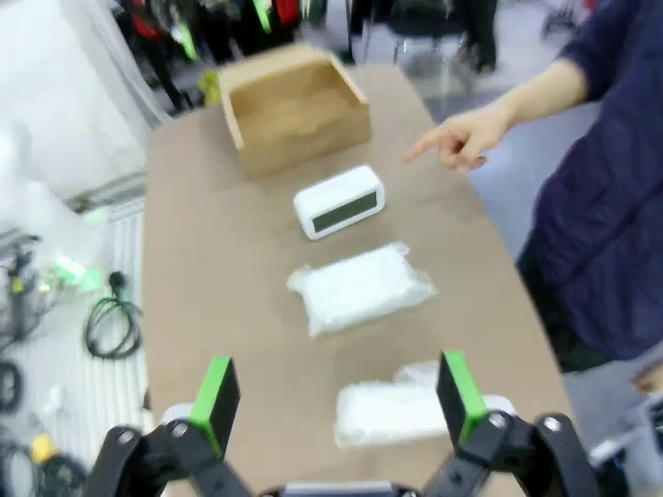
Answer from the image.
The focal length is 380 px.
- the unwrapped clock seen at <339, 202> measured length: 5.3 inches
- est. distance the unwrapped clock seen at <339, 202> to the wrapped clock seen at <359, 287>: 5.1 inches
- the wrapped clock seen at <359, 287> range from camera: 19.7 inches
